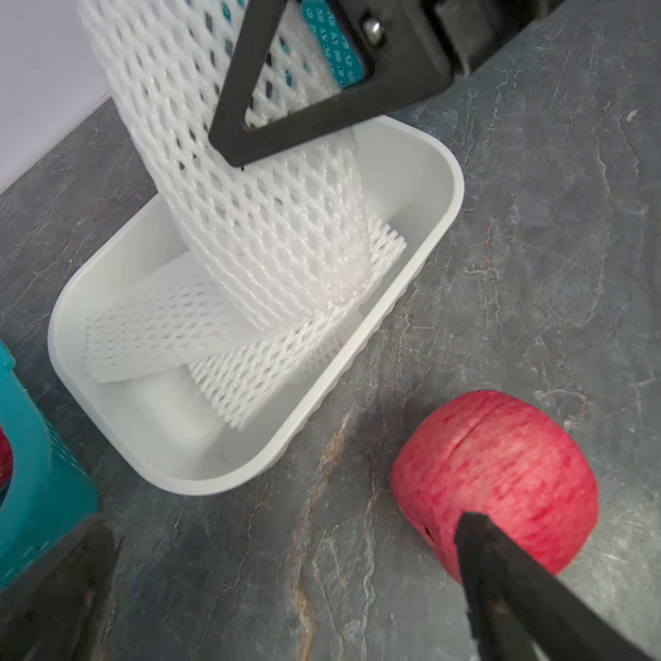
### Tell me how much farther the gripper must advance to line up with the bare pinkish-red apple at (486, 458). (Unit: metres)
Approximately 0.047 m

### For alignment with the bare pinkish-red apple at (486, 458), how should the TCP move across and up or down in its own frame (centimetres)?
8.4 cm to the right, 2.3 cm down

